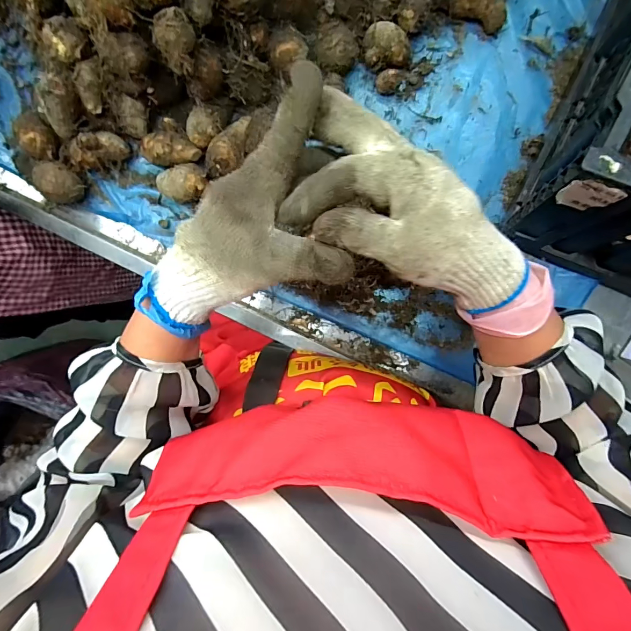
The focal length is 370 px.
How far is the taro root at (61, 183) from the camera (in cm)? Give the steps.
Edge pixels: (37, 162), (78, 203)
Real size: about 7.0 cm
Size in pixels = sqrt((78 - 37)^2 + (203 - 162)^2) = 58 px
Depth = focal length * real size / size in pixels = 370 * 7.0 / 58 = 44.7 cm
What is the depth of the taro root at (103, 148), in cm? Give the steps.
Edge pixels: (66, 153), (130, 148)
Real size: about 7.6 cm
Size in pixels = sqrt((130 - 66)^2 + (153 - 148)^2) = 64 px
Depth = focal length * real size / size in pixels = 370 * 7.6 / 64 = 43.9 cm
